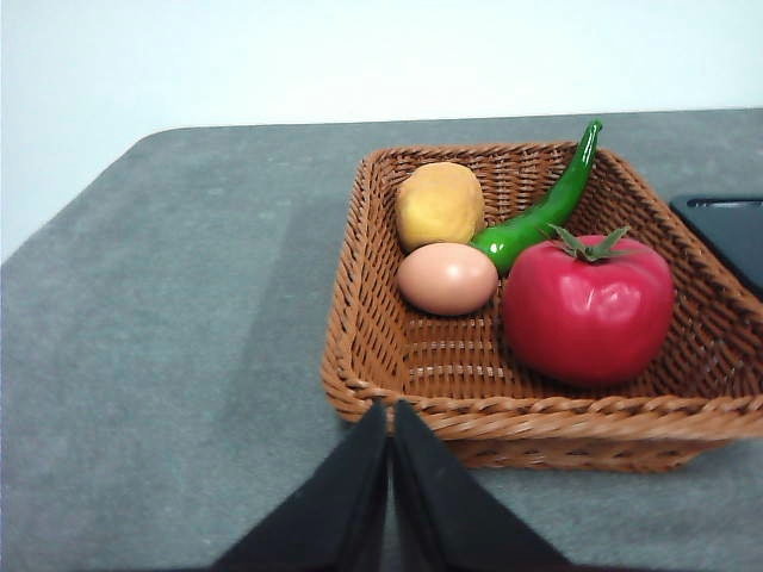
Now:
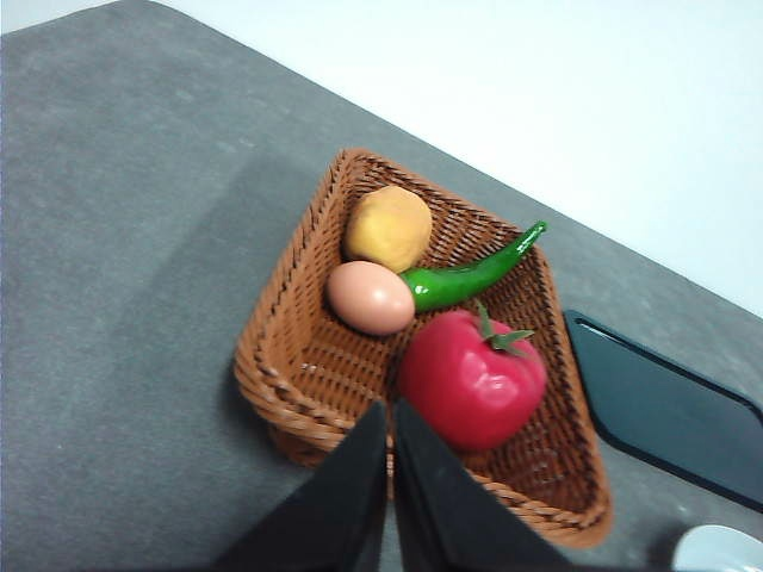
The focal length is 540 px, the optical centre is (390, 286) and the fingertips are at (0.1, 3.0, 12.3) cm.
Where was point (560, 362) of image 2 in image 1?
[682, 246]
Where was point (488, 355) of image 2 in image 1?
[588, 270]
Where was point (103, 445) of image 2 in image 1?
[247, 524]
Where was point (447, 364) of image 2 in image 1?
[546, 300]
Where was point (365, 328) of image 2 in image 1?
[456, 310]
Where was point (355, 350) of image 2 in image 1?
[457, 336]
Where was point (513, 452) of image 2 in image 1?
[675, 363]
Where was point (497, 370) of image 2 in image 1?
[605, 280]
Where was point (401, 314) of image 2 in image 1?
[483, 278]
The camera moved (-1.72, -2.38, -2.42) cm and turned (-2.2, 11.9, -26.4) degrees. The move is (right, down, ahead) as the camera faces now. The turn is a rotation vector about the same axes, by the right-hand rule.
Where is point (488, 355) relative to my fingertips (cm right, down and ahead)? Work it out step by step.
Same point in image 1: (588, 270)
Lens distortion: small
Without the rotation = (588, 270) rotated by (2.2, -11.9, 26.4) degrees = (464, 312)
Shift in y = 312 - 355 = -43 px
Pixels from centre = 312 - 286 = 26 px
Depth = (focal length * move down - pixels from centre * move ahead) / shift = (540 * (-2.38) - 26 * (-2.42)) / (-43) = (-1285.2 - (-62.92)) / (-43) = -1222.28 / (-43) = 28.4 cm
Right of the camera = (x - centre x) * depth / focal length = (488 - 390) * 28.4 / 540 = 5.2 cm
Down from the camera = (y - centre y) * depth / focal length = (355 - 286) * 28.4 / 540 = 3.6 cm
From the fingertips = (right, down, depth) - fingertips = (5.2, 3.6, 28.4) - (0.1, 3.0, 12.3) = (5.1, 0.6, 16.1) cm
Between the fingers? no
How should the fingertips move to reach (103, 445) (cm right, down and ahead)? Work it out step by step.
Same point in image 1: (247, 524)
Lens distortion: small
Without the rotation = (247, 524) rotated by (2.2, -11.9, 26.4) degrees = (27, 401)
Shift in x = 27 - 103 = -76 px
Pixels from centre = 27 - 390 = -363 px
Depth = (focal length * move right - pixels from centre * move ahead) / shift = (540 * (-1.72) - (-363) * (-2.42)) / (-76) = (-928.8 - 878.46) / (-76) = -1807.26 / (-76) = 23.8 cm
Right of the camera = (x - centre x) * depth / focal length = (103 - 390) * 23.8 / 540 = -12.6 cm
Down from the camera = (y - centre y) * depth / focal length = (445 - 286) * 23.8 / 540 = 7.0 cm
From the fingertips = (right, down, depth) - fingertips = (-12.6, 7.0, 23.8) - (0.1, 3.0, 12.3) = (-12.7, 4.0, 11.5) cm
Between the fingers? no
